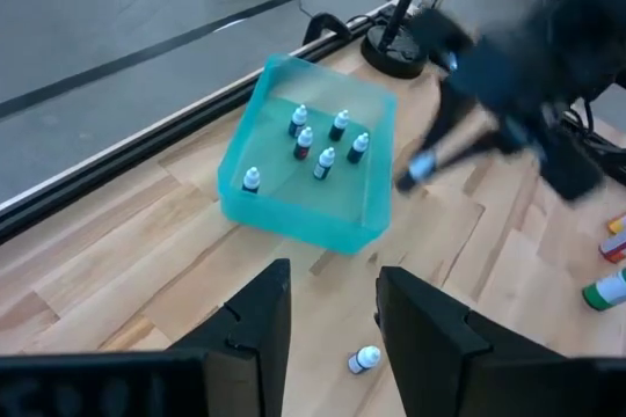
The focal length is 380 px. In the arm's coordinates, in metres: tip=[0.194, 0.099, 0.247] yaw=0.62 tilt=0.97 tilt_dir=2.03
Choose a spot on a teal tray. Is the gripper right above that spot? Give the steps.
Teal tray: at (284, 204)
Spot straight below the gripper: (249, 401)
Error right in the image ~ 0.015 m
Error up in the image ~ 0.165 m
Image right, in the arm's axes = (cos(yaw), sin(yaw)) = (cos(0.62), sin(0.62)) = (0.814, 0.581)
Image up, in the arm's axes = (-sin(yaw), cos(yaw)) = (-0.581, 0.814)
Move = error right * image right + error up * image up = 0.015 * (0.814, 0.581) + 0.165 * (-0.581, 0.814) = (-0.084, 0.143) m
New position = tip + move = (0.194, 0.099) + (-0.084, 0.143) = (0.110, 0.242) m
Length of the move = sqrt((-0.084)**2 + 0.143**2) = 0.166 m
Lined up (within 0.02 m)? 0.166 >= 0.02, so no
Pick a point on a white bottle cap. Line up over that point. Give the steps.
White bottle cap: at (250, 181)
Spot straight below the gripper: (249, 401)
Error right in the image ~ -0.018 m
Error up in the image ~ 0.208 m
Image right, in the arm's axes = (cos(yaw), sin(yaw)) = (cos(0.62), sin(0.62)) = (0.814, 0.581)
Image up, in the arm's axes = (-sin(yaw), cos(yaw)) = (-0.581, 0.814)
Move = error right * image right + error up * image up = -0.018 * (0.814, 0.581) + 0.208 * (-0.581, 0.814) = (-0.135, 0.159) m
New position = tip + move = (0.194, 0.099) + (-0.135, 0.159) = (0.059, 0.258) m
Length of the move = sqrt((-0.135)**2 + 0.159**2) = 0.209 m
Lined up to begin with (within 0.02 m)? 0.209 >= 0.02, so no
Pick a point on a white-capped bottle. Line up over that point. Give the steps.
White-capped bottle: at (326, 161)
Spot straight below the gripper: (249, 401)
Error right in the image ~ 0.064 m
Error up in the image ~ 0.246 m
Image right, in the arm's axes = (cos(yaw), sin(yaw)) = (cos(0.62), sin(0.62)) = (0.814, 0.581)
Image up, in the arm's axes = (-sin(yaw), cos(yaw)) = (-0.581, 0.814)
Move = error right * image right + error up * image up = 0.064 * (0.814, 0.581) + 0.246 * (-0.581, 0.814) = (-0.091, 0.237) m
New position = tip + move = (0.194, 0.099) + (-0.091, 0.237) = (0.103, 0.336) m
Length of the move = sqrt((-0.091)**2 + 0.237**2) = 0.254 m
Lined up to begin with (within 0.02 m)? 0.254 >= 0.02, so no
